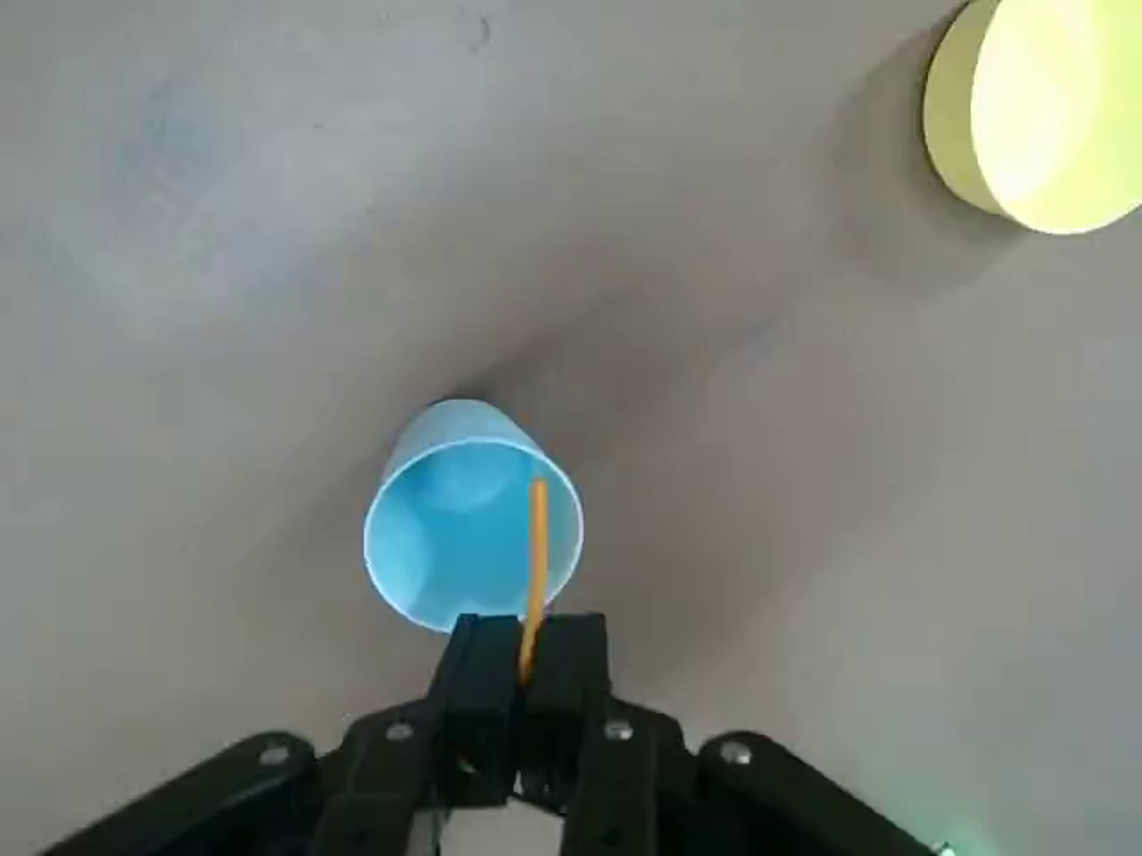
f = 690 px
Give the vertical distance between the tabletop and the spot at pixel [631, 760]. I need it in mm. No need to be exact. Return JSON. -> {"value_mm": 227}
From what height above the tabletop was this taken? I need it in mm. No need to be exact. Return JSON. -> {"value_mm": 298}
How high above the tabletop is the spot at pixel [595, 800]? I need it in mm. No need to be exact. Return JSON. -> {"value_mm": 234}
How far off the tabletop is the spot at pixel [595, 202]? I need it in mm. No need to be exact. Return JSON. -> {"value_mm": 0}
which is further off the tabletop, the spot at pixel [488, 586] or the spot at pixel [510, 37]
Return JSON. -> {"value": "spot at pixel [488, 586]"}
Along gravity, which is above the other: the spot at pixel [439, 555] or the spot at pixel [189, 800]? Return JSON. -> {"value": "spot at pixel [189, 800]"}
